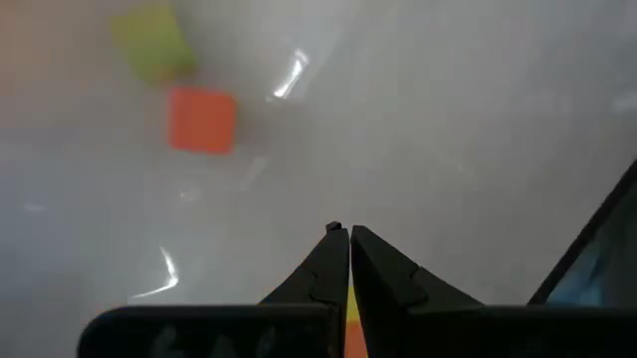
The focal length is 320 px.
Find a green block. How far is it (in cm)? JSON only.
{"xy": [149, 39], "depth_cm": 17.7}
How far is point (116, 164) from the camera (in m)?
0.191
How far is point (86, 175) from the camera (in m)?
0.187
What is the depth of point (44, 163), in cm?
17.9
